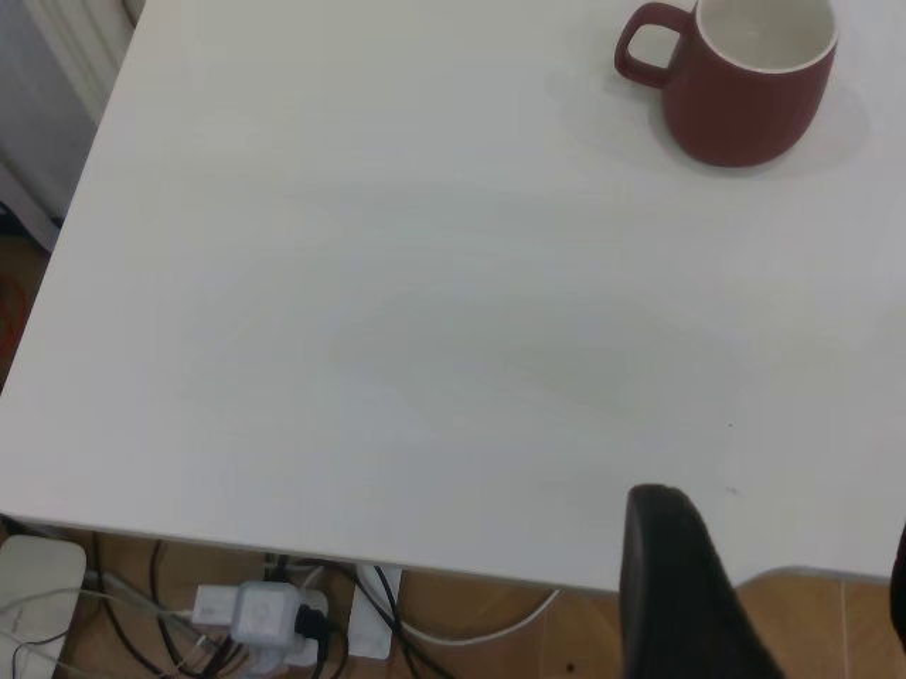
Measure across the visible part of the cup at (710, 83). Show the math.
Actual span ≈ 11.3 cm
Edges: (639, 83), (826, 83)
Apparent span = 826 - 639 = 187 px
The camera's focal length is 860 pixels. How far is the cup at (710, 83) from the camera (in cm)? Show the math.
Distance = focal length · actual span / apparent span = 860 · 11.3 / 187 = 52.0 cm
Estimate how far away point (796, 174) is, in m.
0.541
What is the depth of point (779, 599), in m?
1.119
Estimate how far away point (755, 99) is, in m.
0.488
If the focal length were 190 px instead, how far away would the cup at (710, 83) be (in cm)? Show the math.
Distance = focal length · actual span / apparent span = 190 · 11.3 / 187 = 11.5 cm
